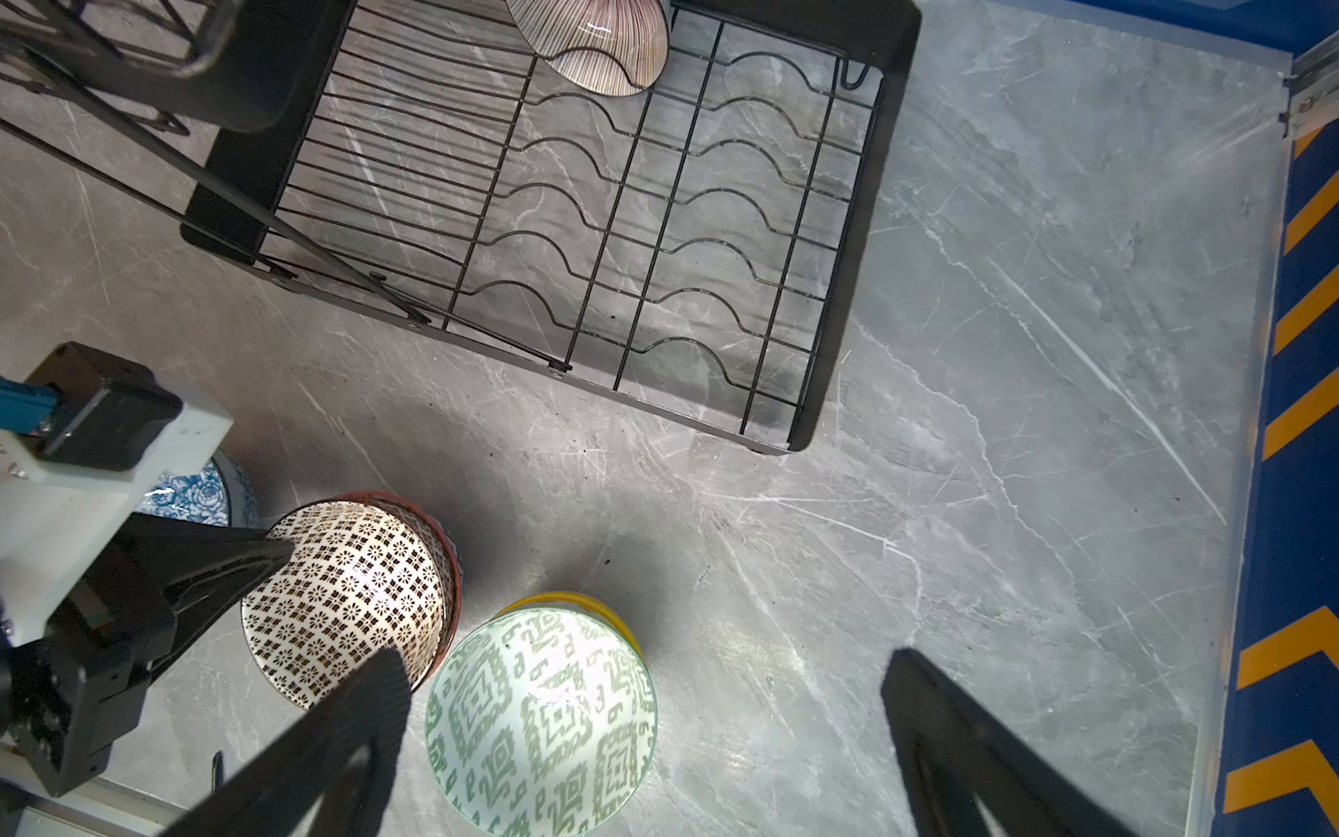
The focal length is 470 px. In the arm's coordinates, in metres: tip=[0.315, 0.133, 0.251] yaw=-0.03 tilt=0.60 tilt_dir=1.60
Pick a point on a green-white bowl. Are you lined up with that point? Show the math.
Green-white bowl: at (538, 716)
Spot straight below the gripper: (661, 530)
Error right in the image: about -0.074 m
Error up in the image: about -0.097 m
Image right, in the arm's axes = (cos(yaw), sin(yaw)) = (cos(-0.03), sin(-0.03)) = (1.000, -0.030)
Image up, in the arm's axes = (-sin(yaw), cos(yaw)) = (0.030, 1.000)
Move = error right * image right + error up * image up = -0.074 * (1.000, -0.030) + (-0.097) * (0.030, 1.000) = (-0.077, -0.095) m
Goal = tip + move = (0.315, 0.133) + (-0.077, -0.095) = (0.238, 0.038) m
Distance to move = sqrt((-0.077)^2 + (-0.095)^2) = 0.122 m
Lined up (within 0.02 m)? 0.122 >= 0.02, so no
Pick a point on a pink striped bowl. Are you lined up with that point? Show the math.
Pink striped bowl: at (591, 43)
Spot straight below the gripper: (661, 530)
Error right in the image: about -0.049 m
Error up in the image: about 0.333 m
Image right, in the arm's axes = (cos(yaw), sin(yaw)) = (cos(-0.03), sin(-0.03)) = (1.000, -0.030)
Image up, in the arm's axes = (-sin(yaw), cos(yaw)) = (0.030, 1.000)
Move = error right * image right + error up * image up = -0.049 * (1.000, -0.030) + 0.333 * (0.030, 1.000) = (-0.039, 0.334) m
Goal = tip + move = (0.315, 0.133) + (-0.039, 0.334) = (0.276, 0.467) m
Distance to move = sqrt((-0.039)^2 + 0.334^2) = 0.336 m
Lined up (within 0.02 m)? 0.336 >= 0.02, so no
